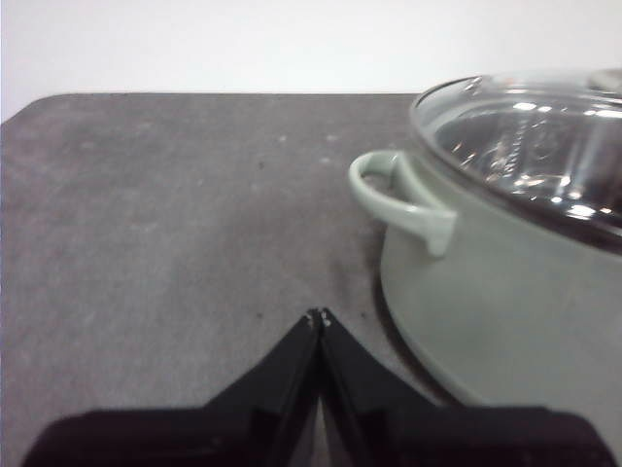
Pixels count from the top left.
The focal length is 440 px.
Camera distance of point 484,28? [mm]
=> 730 mm.
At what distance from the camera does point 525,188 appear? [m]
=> 0.344 m.
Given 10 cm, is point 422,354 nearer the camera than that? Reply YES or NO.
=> NO.
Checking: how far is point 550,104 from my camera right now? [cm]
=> 32.3 cm.
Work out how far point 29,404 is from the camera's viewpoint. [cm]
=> 24.9 cm.
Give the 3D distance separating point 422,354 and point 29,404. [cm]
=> 22.4 cm.
